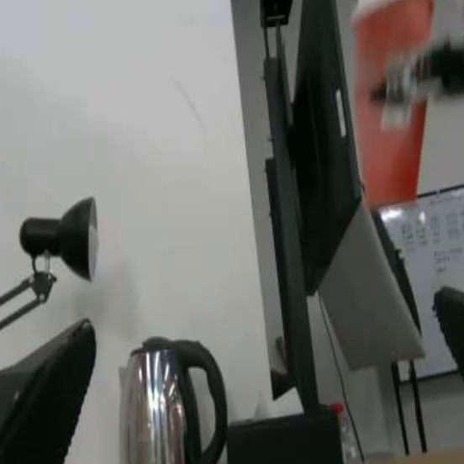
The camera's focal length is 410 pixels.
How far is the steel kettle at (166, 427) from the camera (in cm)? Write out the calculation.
Actual size: about 19.5 cm
Opposite edges: (120, 427), (227, 427)
Apparent size = 227 - 120 = 107 px
Distance from the camera = focal length * actual size / apparent size = 410 * 19.5 / 107 = 74.7 cm
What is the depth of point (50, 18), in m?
0.964
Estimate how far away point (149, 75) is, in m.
0.941
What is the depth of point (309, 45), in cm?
99.5
